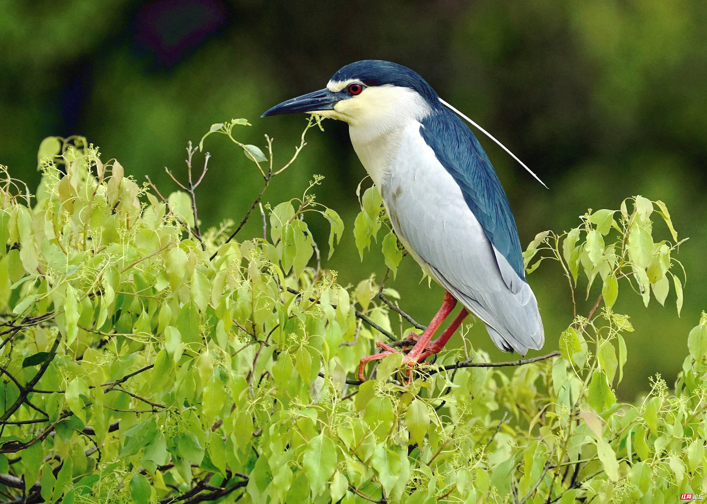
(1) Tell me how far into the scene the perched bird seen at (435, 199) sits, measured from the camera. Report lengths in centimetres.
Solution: Maybe 117.8 cm.
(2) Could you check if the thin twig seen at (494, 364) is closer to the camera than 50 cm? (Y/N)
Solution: N
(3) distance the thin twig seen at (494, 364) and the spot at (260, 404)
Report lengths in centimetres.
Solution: Just about 23.7 cm.
